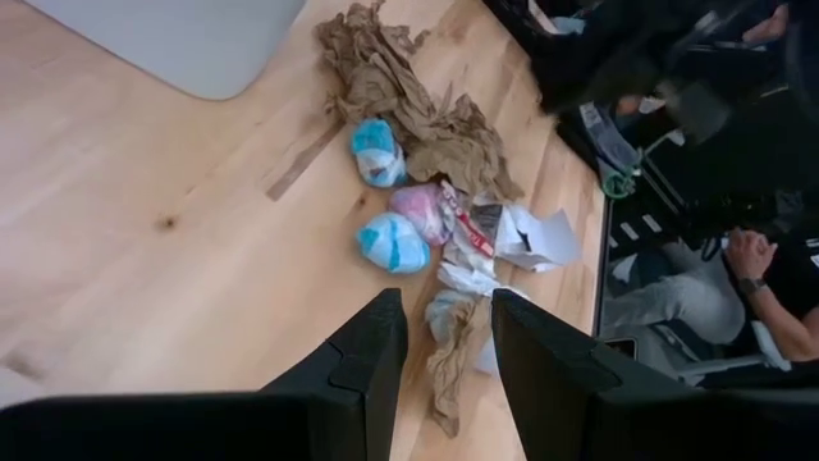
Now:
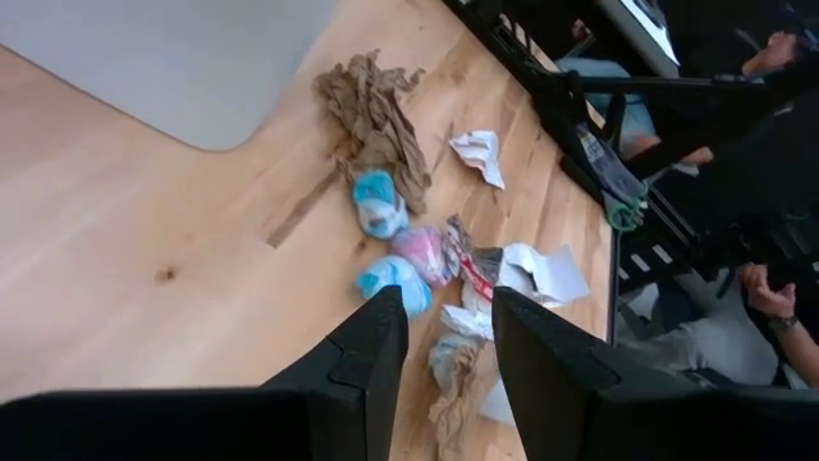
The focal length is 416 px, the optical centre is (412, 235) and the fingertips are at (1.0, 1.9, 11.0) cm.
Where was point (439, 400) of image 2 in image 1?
[437, 351]
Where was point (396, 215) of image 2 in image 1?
[395, 163]
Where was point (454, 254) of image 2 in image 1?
[448, 208]
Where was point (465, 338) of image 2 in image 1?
[461, 294]
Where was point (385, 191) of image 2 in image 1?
[385, 139]
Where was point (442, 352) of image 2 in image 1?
[439, 308]
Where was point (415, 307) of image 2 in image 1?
[414, 265]
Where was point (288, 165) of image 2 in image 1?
[286, 117]
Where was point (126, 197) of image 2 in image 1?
[121, 143]
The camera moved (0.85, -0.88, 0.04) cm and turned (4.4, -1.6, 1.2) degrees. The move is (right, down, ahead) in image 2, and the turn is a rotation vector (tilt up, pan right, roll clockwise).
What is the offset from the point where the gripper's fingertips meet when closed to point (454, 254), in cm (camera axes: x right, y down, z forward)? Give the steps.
Match in image 1: (448, 208)
Lens distortion: small, but the shift is too small to rely on once the turn is undone
Depth by eye ≈ 35.2 cm
Right of the camera = (x - centre x) * depth / focal length = (454 - 412) * 35.2 / 416 = 3.6 cm
Down from the camera = (y - centre y) * depth / focal length = (254 - 235) * 35.2 / 416 = 1.6 cm
Offset = (right, down, depth) - fingertips = (3.6, 1.6, 35.2) - (1.0, 1.9, 11.0) = (2.6, -0.3, 24.2) cm
Is that point where the fingertips would close? no
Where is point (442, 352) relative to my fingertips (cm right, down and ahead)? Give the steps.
Match in image 1: (439, 308)
Lens distortion: small
Corrected for the turn = (439, 308) rotated by (-4.4, 1.6, -1.2) degrees = (453, 341)
Parallax in x = 453 - 442 = 11 px
Pixels from centre = 453 - 412 = 41 px
Depth = (focal length * move right - pixels from centre * move ahead) / parallax = (416 * 0.85 - 41 * 0.04) / 11 = (353.6 - 1.64) / 11 = 351.96 / 11 = 32.0 cm
Right of the camera = (x - centre x) * depth / focal length = (442 - 412) * 32.0 / 416 = 2.3 cm
Down from the camera = (y - centre y) * depth / focal length = (352 - 235) * 32.0 / 416 = 9.0 cm
Offset = (right, down, depth) - fingertips = (2.3, 9.0, 32.0) - (1.0, 1.9, 11.0) = (1.3, 7.1, 21.0) cm
Is that point where the fingertips would close? no
